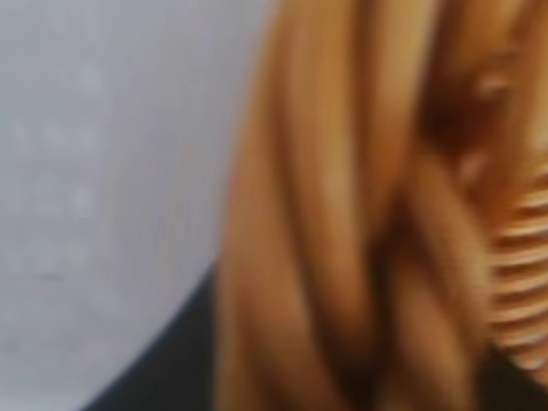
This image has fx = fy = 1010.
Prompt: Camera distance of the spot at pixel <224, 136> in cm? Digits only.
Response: 16.7

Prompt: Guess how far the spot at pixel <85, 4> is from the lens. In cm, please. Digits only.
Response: 14.9

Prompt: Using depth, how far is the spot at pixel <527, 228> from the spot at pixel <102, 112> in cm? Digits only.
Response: 7.2

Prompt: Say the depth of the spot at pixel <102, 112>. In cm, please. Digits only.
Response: 15.9

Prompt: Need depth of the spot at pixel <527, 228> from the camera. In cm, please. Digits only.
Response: 16.7

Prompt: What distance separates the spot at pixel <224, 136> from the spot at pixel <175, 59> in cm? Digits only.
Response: 1.6

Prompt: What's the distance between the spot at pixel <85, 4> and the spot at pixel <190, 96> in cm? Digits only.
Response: 2.3

